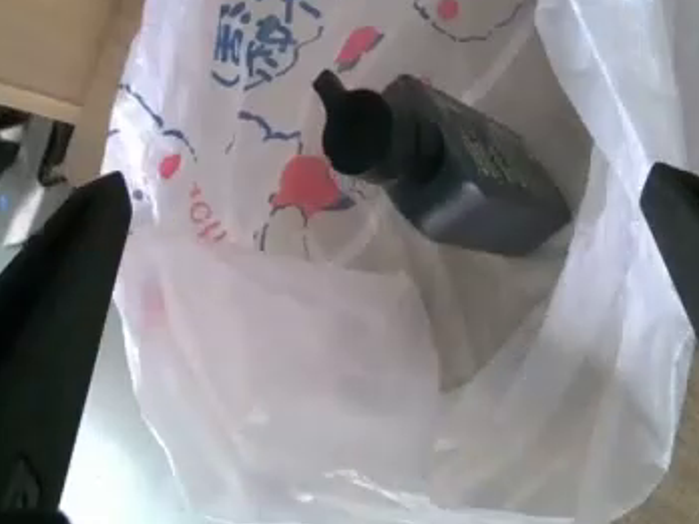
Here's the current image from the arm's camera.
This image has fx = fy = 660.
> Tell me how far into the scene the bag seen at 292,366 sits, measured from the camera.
around 320 millimetres
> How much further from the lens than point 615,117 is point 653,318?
around 39 millimetres
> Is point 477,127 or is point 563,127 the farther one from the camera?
point 563,127
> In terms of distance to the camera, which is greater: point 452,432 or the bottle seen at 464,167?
point 452,432
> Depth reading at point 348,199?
around 377 millimetres
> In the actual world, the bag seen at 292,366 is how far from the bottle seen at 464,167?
around 140 millimetres
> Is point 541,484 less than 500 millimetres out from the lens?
yes
